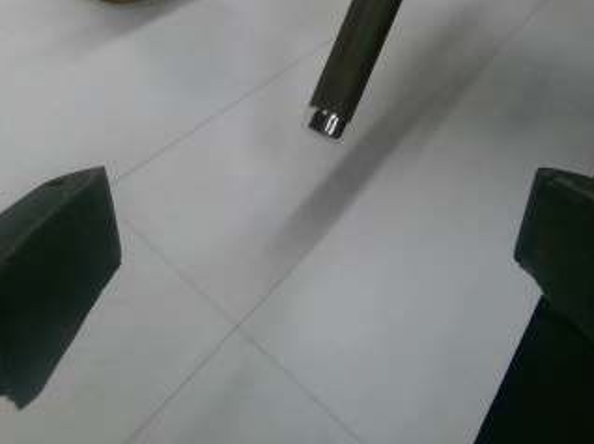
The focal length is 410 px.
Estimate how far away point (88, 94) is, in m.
0.223
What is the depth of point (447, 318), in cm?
20.1
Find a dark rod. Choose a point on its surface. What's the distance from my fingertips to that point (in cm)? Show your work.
Where the fingertips would meet: at (309, 202), depth ≈ 10.8 cm
Dark rod: at (355, 73), depth ≈ 16.4 cm
Forward = object depth - fingertip depth = 16.4 - 10.8 = 5.6 cm
Right of the fingertips ≈ 2.1 cm
Down from the fingertips ≈ -5.5 cm
Distance = √(forward² + right² + down²) = √(5.6² + 2.1² + (-5.5)²) = 8.1 cm
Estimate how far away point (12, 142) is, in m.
0.199
